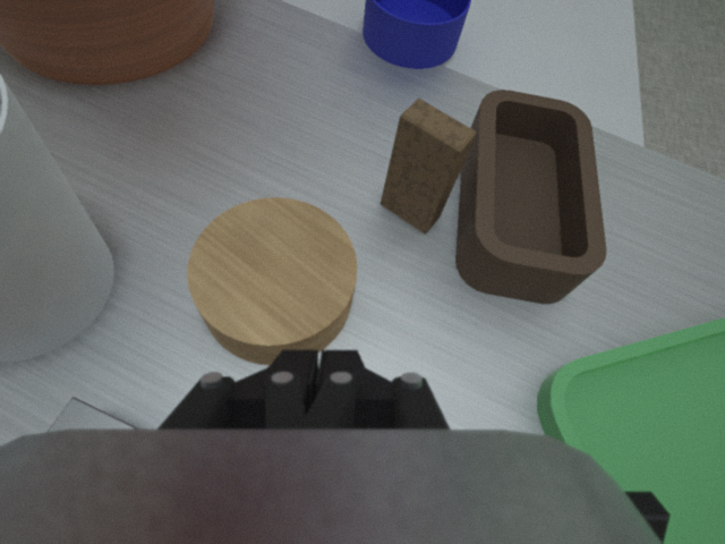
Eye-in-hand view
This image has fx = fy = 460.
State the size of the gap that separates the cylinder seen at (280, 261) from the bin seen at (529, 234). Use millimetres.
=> 44 mm
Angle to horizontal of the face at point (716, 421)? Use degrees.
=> 0°
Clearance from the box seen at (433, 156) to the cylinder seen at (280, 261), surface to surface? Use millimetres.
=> 31 mm
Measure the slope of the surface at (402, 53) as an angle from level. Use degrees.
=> 89°
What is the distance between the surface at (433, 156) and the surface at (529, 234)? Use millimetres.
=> 61 mm
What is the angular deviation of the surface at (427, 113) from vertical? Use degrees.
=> 90°
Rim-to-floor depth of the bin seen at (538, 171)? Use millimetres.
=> 19 mm
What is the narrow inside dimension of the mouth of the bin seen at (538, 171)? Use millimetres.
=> 35 mm
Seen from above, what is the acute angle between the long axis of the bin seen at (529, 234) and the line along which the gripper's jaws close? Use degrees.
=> 81°
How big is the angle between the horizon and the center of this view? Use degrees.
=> 62°
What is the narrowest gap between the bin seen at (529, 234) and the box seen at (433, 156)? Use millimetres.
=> 8 mm
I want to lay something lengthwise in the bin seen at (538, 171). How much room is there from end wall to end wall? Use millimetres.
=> 75 mm
